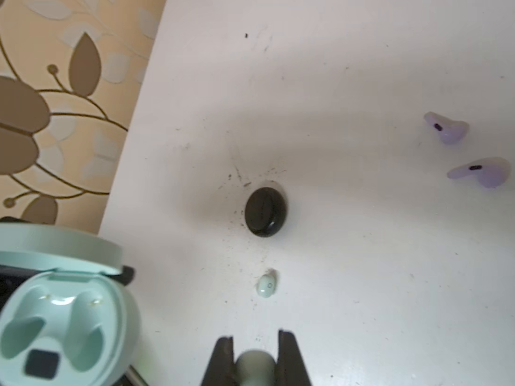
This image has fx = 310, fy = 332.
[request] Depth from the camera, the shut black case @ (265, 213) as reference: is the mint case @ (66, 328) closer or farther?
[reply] closer
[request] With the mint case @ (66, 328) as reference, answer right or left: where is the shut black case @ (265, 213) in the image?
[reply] right
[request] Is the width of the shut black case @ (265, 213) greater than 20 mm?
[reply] yes
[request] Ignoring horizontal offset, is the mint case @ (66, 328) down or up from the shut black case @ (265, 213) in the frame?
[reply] down
